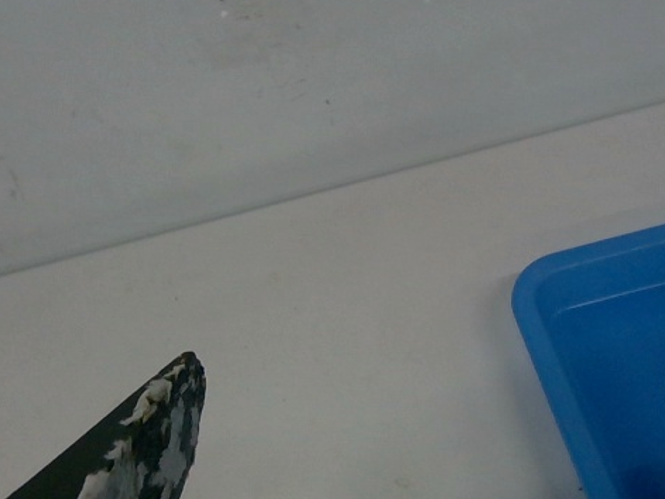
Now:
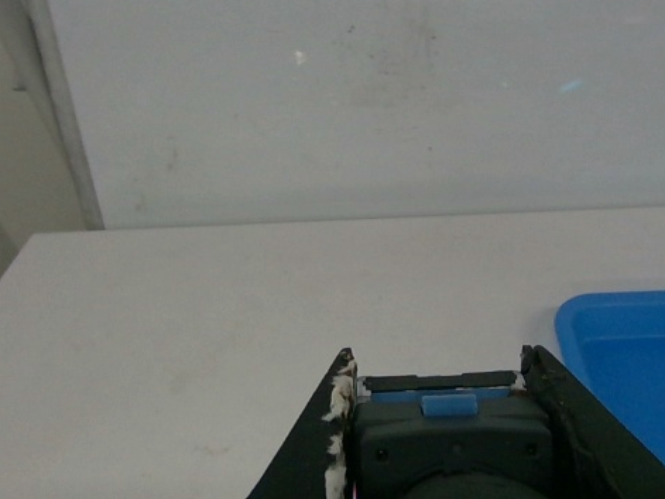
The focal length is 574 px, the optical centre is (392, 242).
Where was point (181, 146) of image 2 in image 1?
[18, 165]
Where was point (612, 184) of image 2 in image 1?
[559, 99]
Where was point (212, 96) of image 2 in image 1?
[34, 94]
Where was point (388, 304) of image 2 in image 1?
[308, 313]
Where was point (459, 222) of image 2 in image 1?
[383, 186]
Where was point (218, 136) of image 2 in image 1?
[60, 143]
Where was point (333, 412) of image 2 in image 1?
on the gripper
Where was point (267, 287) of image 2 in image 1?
[158, 321]
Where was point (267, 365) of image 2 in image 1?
hidden
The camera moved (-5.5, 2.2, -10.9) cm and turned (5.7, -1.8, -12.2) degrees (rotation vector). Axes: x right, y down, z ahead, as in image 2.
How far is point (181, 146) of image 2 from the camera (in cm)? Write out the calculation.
Same point in image 1: (18, 165)
Lens distortion: small
Corrected for the turn = (18, 165) rotated by (-5.7, 1.8, 12.2) degrees = (66, 150)
Parallax in x = 66 - 181 = -115 px
Pixels from centre = 66 - 392 = -326 px
Depth = (focal length × move right - pixels from centre × move ahead) / parallax = (574 × (-5.5) - (-326) × (-10.9)) / (-115) = (-3157 - 3553.4) / (-115) = -6710.4 / (-115) = 58.4 cm
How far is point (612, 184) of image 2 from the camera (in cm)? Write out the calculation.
Same point in image 1: (559, 99)
Lens distortion: small
Corrected for the turn = (559, 99) rotated by (-5.7, 1.8, 12.2) degrees = (596, 197)
Parallax in x = 596 - 612 = -16 px
Pixels from centre = 596 - 392 = 204 px
Depth = (focal length × move right - pixels from centre × move ahead) / parallax = (574 × (-5.5) - 204 × (-10.9)) / (-16) = (-3157 - (-2223.6)) / (-16) = -933.4 / (-16) = 58.3 cm
